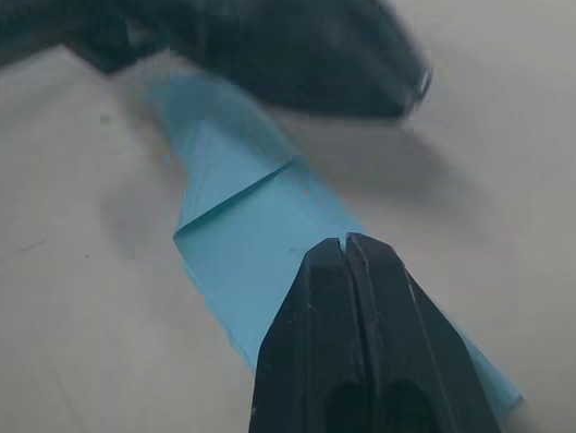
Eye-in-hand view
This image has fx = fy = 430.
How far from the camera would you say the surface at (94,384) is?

10.7 centimetres

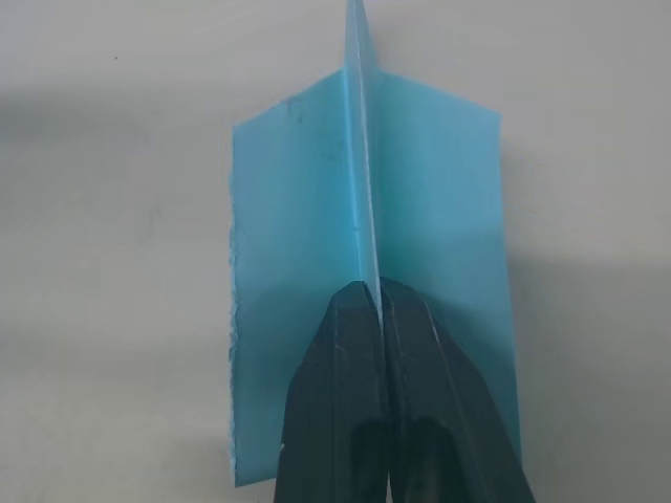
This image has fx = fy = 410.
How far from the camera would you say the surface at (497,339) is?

9.0 centimetres

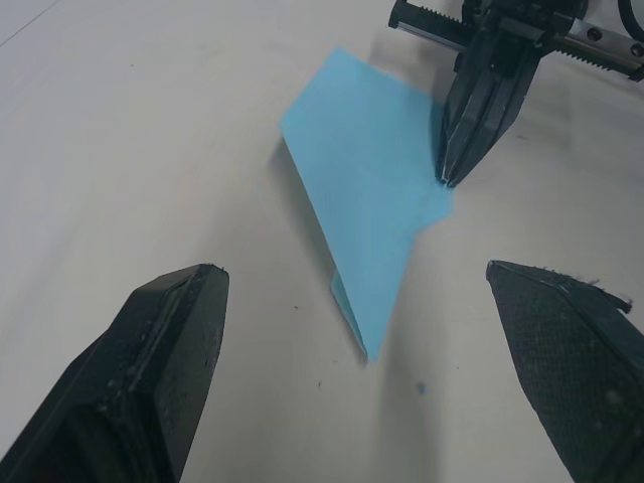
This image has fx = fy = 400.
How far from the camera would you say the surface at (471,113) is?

17.6 centimetres

